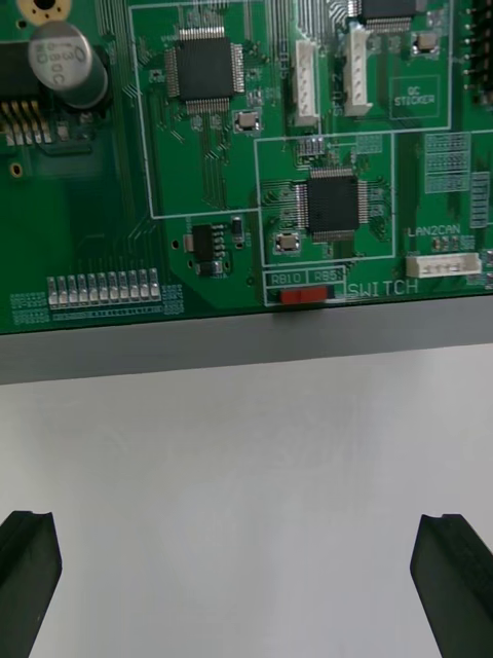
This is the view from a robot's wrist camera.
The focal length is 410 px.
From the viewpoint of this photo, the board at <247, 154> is 0.077 metres away.
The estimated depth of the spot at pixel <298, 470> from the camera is 0.245 metres.
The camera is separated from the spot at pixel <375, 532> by 0.252 metres.
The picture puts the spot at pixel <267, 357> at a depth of 0.085 metres.
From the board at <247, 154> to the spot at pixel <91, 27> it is 0.035 metres.
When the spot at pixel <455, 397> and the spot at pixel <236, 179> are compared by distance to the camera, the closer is the spot at pixel <236, 179>.
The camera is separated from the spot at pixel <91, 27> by 0.072 metres.
